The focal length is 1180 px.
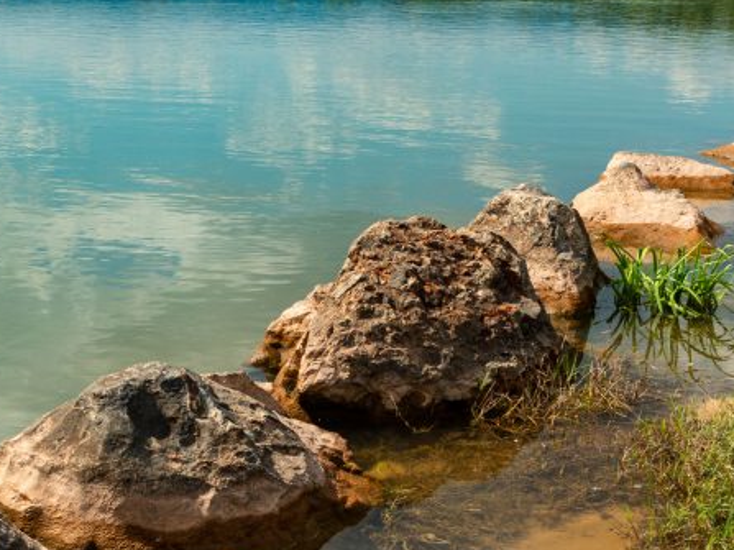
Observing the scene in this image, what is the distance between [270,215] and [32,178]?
5.51 m

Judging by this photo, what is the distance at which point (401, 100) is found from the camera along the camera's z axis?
1353 inches

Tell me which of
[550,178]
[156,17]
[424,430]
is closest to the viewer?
[424,430]

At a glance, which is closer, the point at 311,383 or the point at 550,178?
the point at 311,383

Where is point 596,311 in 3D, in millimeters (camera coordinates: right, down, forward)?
(2814, 446, 15114)

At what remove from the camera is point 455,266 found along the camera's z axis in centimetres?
1215

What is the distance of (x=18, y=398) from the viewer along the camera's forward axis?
1200 centimetres

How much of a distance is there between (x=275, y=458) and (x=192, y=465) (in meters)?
0.67

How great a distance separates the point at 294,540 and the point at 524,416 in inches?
122

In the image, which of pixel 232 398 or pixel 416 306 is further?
pixel 416 306

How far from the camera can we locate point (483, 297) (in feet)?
39.0

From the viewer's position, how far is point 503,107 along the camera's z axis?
3358 centimetres

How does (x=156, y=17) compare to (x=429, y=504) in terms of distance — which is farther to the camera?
(x=156, y=17)

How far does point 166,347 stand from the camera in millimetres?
13598

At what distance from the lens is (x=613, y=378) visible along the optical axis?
11963 millimetres

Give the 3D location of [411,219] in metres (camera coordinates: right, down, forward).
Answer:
(0.45, -0.60, 12.76)

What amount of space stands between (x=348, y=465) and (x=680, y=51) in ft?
141

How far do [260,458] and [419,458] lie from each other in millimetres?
2169

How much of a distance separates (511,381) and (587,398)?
27.8 inches

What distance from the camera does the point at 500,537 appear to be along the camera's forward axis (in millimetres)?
8928

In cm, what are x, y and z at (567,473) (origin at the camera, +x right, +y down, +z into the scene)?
(163, 164, 1006)

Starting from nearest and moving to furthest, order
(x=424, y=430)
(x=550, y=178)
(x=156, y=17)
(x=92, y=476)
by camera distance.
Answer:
1. (x=92, y=476)
2. (x=424, y=430)
3. (x=550, y=178)
4. (x=156, y=17)

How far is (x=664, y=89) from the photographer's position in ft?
125
